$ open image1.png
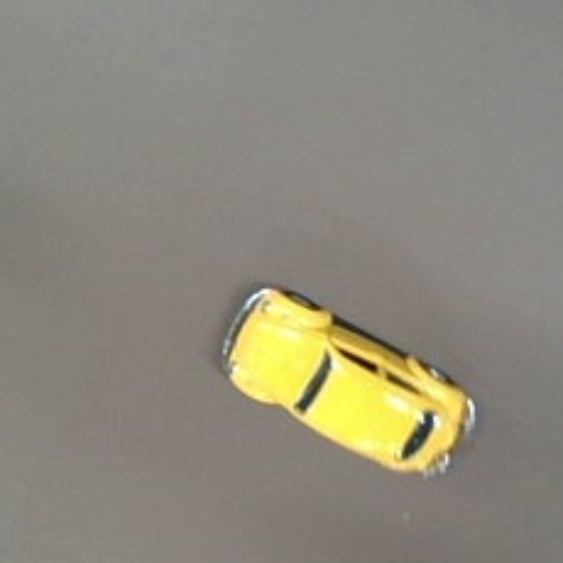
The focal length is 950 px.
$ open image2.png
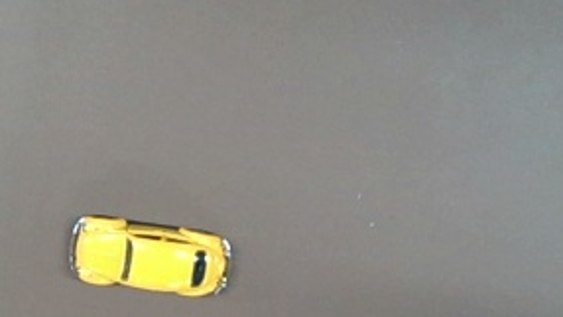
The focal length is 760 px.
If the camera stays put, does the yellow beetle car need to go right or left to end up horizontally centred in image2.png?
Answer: Right
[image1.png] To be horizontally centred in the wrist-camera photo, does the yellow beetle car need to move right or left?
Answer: Left
